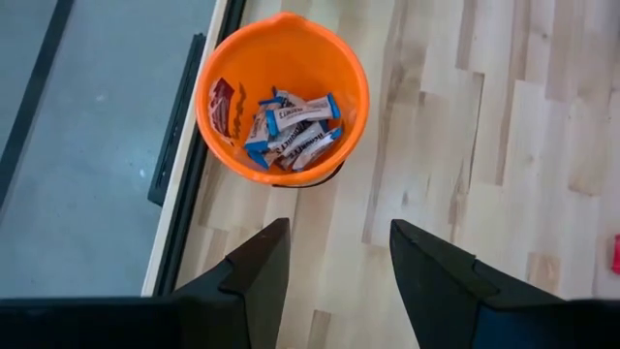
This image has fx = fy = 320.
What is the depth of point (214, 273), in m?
0.067
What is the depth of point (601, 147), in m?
0.431
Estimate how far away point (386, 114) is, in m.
0.440
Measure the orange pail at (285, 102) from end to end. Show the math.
Actual span ≈ 16.7 cm
Edges: (209, 57), (355, 144)
Span in pixels = √((355 − 209)² + (144 − 57)²) = 170 px
